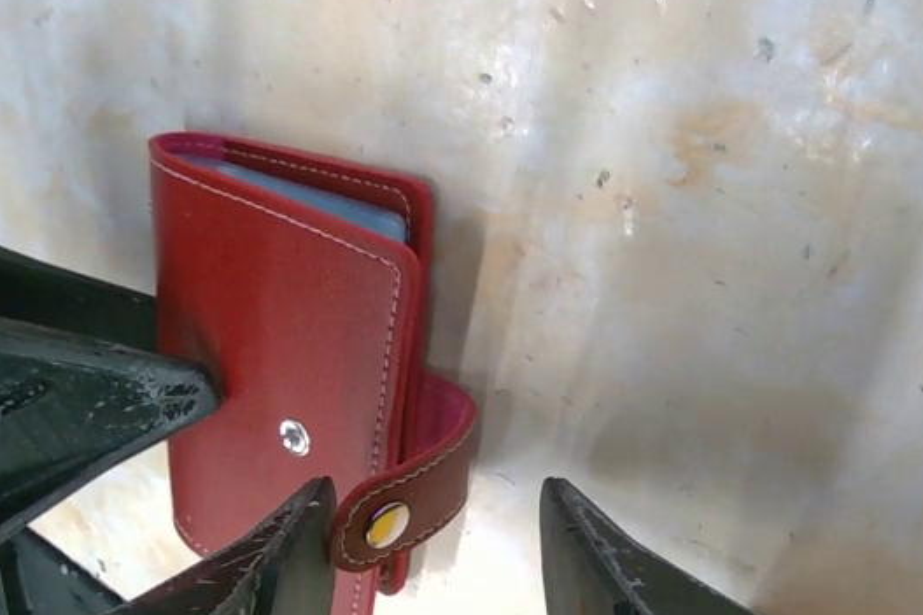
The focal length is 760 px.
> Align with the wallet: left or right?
left
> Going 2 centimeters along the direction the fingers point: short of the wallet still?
Yes
